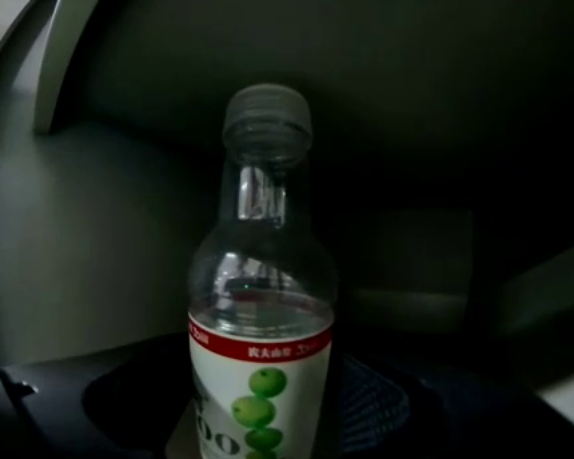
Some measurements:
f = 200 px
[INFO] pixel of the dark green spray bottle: Not in this picture.
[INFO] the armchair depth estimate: Armchair not found.
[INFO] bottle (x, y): column 262, row 351
